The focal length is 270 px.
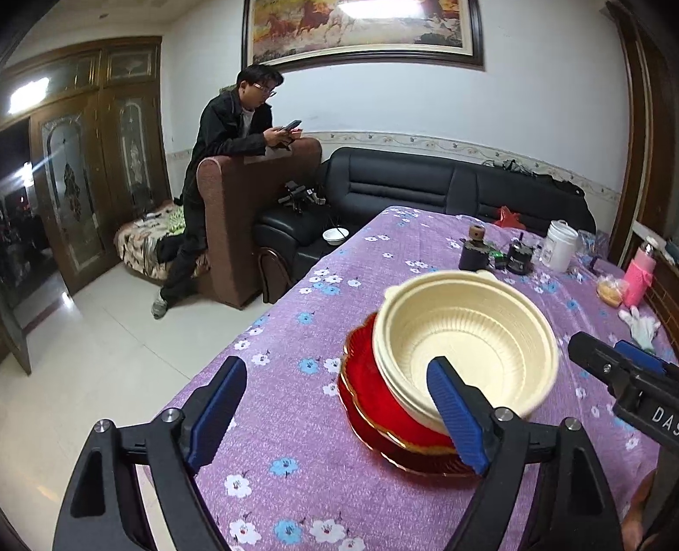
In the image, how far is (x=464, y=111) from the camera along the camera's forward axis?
1.381m

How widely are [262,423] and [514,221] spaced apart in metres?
1.332

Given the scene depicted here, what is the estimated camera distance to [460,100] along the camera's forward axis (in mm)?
1356

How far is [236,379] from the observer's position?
0.097 meters

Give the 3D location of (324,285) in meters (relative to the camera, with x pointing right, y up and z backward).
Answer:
(-0.024, -0.016, -0.436)

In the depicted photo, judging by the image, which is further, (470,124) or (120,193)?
(120,193)

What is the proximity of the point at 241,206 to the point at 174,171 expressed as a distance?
7.043ft

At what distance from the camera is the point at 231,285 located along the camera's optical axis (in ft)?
4.848

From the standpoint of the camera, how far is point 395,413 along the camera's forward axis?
0.575 ft

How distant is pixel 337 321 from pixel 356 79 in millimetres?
1893

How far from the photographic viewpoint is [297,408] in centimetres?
24.8

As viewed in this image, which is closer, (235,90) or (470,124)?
(235,90)

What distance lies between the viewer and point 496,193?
1.341 metres

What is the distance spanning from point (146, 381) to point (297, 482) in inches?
54.47

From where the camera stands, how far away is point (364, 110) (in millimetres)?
1649

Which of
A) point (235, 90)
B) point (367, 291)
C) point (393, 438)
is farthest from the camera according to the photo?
point (235, 90)

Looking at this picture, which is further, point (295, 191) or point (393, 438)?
point (295, 191)

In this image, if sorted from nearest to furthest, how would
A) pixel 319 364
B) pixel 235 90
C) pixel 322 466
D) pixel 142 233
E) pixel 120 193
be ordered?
pixel 322 466 < pixel 319 364 < pixel 235 90 < pixel 142 233 < pixel 120 193

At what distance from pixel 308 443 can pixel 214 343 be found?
1.318m

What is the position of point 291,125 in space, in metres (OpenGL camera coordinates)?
(-0.234, 0.736, -1.148)

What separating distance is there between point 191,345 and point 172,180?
240.4 centimetres

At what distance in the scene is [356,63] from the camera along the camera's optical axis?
1.469 m

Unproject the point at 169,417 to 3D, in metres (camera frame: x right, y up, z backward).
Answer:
(-0.054, -0.044, -0.063)
